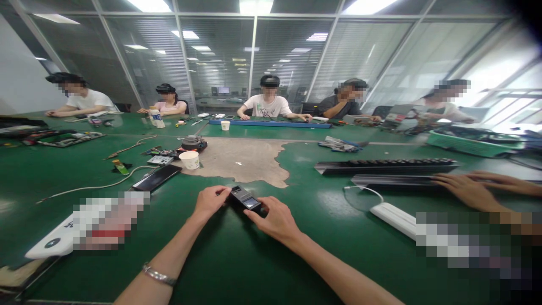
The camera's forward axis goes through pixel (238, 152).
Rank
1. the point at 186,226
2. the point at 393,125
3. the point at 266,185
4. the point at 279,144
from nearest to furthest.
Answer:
the point at 186,226 < the point at 266,185 < the point at 279,144 < the point at 393,125

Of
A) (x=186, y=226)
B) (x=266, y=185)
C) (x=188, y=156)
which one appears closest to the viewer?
(x=186, y=226)

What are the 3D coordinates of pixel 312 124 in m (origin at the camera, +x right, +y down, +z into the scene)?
(0.686, -0.341, 1.221)

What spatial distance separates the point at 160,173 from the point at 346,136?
1.53 m

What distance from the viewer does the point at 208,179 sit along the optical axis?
0.50 meters

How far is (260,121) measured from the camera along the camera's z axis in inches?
48.26

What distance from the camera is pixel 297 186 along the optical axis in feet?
1.59

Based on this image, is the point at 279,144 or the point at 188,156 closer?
the point at 188,156

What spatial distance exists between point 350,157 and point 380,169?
18.3 cm

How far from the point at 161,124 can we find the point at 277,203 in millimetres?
1200

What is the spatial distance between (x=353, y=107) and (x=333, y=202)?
6.539 feet

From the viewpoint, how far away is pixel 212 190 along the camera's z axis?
0.36 metres

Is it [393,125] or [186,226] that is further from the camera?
[393,125]

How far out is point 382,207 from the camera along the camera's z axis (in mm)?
385

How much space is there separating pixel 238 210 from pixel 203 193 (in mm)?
136

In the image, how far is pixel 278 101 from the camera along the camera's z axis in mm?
1629

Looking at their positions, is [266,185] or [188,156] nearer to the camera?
[266,185]

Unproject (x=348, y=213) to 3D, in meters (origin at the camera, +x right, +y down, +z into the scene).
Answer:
(0.327, 0.242, 0.391)

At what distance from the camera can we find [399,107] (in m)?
1.25

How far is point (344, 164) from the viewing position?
0.57m

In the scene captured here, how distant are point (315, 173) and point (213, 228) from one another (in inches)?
18.66

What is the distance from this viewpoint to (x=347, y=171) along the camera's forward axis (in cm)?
55.2

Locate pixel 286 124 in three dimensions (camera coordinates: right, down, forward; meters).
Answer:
(0.432, -0.340, 1.212)
